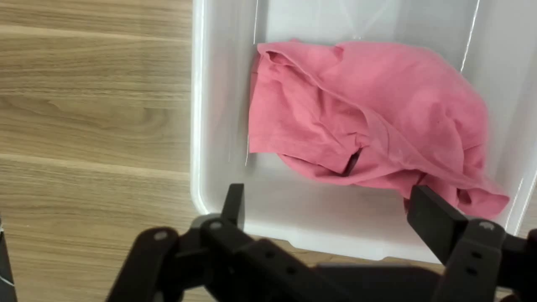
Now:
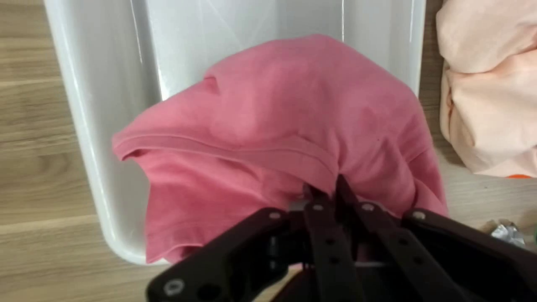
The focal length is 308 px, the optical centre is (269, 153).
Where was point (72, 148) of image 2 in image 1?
[173, 105]
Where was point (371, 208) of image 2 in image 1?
on the gripper
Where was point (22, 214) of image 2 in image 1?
[118, 157]
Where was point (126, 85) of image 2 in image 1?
[237, 54]
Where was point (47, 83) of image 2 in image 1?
[167, 42]
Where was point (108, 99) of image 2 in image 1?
[222, 62]
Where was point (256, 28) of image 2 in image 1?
[375, 16]
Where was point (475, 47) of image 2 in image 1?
out of view
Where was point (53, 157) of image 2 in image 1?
[155, 111]
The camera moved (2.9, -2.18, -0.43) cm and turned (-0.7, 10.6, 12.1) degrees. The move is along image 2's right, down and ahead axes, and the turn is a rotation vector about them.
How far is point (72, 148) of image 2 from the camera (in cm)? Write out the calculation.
Same point in image 1: (173, 105)
Lens distortion: small
With the camera's turn undone = (173, 105) rotated by (0.7, -10.6, -12.1) degrees = (97, 126)
Disparity in x = 97 − 72 = 25 px
Pixels from centre = 97 − 269 = -172 px
Depth = (focal length × move right − pixels from centre × move ahead) ÷ disparity = (308 × 2.9 − (-172) × (-0.43)) ÷ 25 = (893.2 − 73.96) ÷ 25 = 819.24 ÷ 25 = 32.8 cm
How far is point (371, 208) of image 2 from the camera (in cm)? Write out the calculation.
Same point in image 1: it moves with the camera, so can't triangulate
Depth by eye ≈ 12.7 cm
